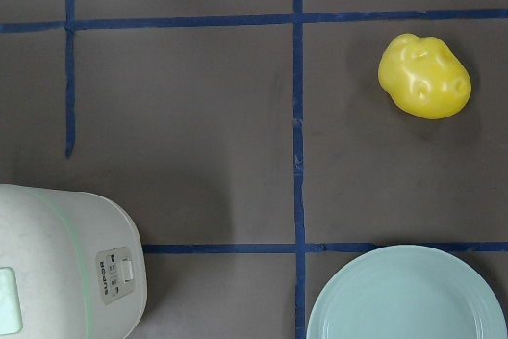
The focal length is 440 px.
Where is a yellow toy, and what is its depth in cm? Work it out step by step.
Location: (425, 76)
Endpoints: (392, 39), (453, 115)
Apparent span = sqrt((453 - 392)^2 + (115 - 39)^2) = 97 px
Physical span: about 9.4 cm
Distance = focal length * physical span / apparent span = 440 * 9.4 / 97 = 42.6 cm
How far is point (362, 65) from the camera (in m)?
0.47
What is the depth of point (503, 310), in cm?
46.9
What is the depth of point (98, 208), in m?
0.40
